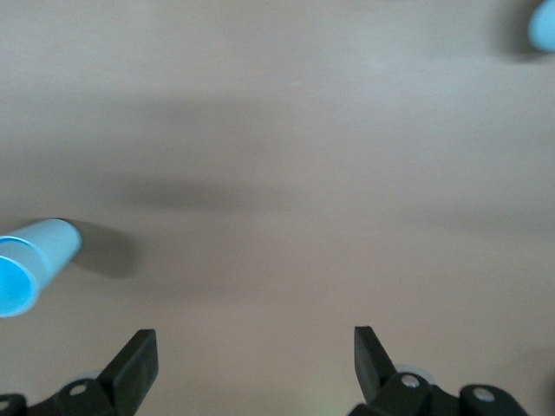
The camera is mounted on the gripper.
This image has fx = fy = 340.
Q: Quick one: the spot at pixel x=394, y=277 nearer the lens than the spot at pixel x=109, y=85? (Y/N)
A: N
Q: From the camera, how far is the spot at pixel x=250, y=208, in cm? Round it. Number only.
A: 45
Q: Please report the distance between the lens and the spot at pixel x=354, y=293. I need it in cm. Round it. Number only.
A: 49
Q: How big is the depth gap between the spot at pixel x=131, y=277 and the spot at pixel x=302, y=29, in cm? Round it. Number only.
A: 12
